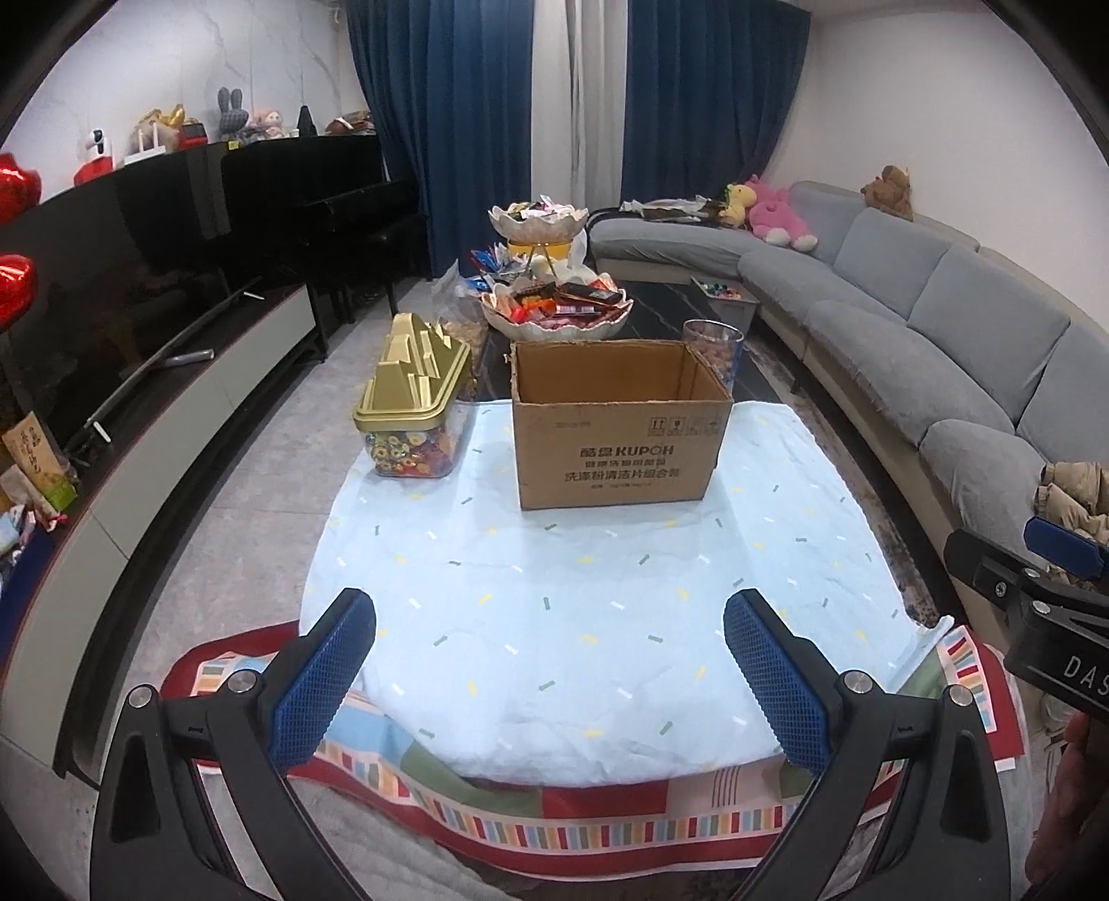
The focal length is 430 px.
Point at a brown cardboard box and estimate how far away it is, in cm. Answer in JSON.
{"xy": [610, 421], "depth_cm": 42.5}
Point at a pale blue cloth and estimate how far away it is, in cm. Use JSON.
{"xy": [545, 646], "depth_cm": 38.0}
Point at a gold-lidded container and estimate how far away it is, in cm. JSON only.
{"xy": [414, 421], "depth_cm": 48.6}
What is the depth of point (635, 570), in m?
0.445
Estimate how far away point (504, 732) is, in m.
0.315
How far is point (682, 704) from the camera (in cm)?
32.9
